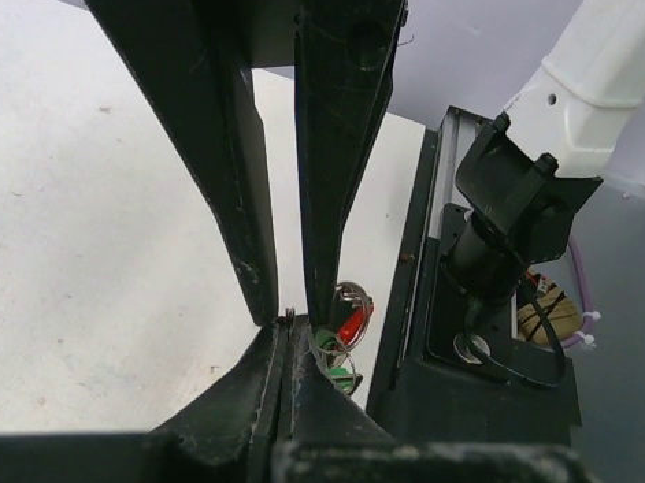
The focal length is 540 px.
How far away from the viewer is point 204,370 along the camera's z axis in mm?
356

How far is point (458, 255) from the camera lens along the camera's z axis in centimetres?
45.1

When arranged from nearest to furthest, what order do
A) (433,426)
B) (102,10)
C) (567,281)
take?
(102,10) → (433,426) → (567,281)

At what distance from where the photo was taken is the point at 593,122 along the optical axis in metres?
0.33

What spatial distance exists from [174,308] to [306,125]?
0.982 ft

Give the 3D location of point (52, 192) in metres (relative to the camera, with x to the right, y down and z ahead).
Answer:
(-0.222, -0.041, 0.438)

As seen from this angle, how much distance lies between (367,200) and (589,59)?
247 millimetres

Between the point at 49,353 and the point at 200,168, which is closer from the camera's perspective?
the point at 200,168

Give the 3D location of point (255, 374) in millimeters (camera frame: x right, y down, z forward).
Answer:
(-13, 26, 103)

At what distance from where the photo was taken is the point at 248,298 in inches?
5.71

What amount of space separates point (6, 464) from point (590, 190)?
1.315 feet

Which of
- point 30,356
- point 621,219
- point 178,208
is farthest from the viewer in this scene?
point 621,219

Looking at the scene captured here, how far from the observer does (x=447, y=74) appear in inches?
26.81

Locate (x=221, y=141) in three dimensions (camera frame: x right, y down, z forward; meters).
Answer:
(-0.022, -0.022, 0.118)

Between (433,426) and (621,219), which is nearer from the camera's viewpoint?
(433,426)

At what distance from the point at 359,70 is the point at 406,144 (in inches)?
20.95

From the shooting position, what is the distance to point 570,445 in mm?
385

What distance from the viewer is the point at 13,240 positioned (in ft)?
1.29

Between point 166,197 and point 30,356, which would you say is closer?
point 30,356

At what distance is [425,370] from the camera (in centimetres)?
40.2

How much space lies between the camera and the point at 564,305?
19.54 inches

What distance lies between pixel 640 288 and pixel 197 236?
436mm

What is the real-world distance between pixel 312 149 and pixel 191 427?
2.55 inches
